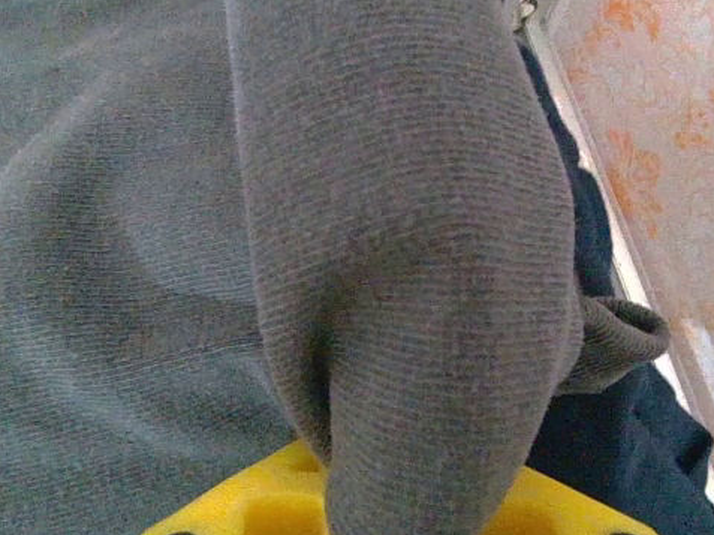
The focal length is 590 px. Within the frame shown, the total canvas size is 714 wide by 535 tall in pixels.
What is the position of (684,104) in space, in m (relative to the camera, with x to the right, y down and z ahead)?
(0.132, -0.066, 0.223)

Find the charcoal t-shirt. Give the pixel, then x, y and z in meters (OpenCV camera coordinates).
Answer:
(394, 192), at (0.004, -0.007, 0.057)

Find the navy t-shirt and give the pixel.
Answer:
(641,439)

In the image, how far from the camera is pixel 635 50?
0.248 metres

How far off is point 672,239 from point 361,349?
24.6cm

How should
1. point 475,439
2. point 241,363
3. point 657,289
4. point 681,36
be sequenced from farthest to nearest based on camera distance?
point 657,289 > point 681,36 > point 241,363 > point 475,439

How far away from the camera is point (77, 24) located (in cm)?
14.4

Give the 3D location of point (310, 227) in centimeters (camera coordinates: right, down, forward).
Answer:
(-0.5, -0.4, 6.1)

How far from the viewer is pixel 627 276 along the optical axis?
0.970ft

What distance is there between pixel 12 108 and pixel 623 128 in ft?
0.828

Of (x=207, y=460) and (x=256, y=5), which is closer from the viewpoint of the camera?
(x=256, y=5)

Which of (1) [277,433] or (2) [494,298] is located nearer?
(2) [494,298]

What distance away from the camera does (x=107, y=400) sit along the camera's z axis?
10.7cm

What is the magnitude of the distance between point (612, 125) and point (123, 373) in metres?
0.262

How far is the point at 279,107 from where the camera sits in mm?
62

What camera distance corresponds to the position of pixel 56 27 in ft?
0.476

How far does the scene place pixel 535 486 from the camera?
73 mm

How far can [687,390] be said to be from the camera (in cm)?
27.8
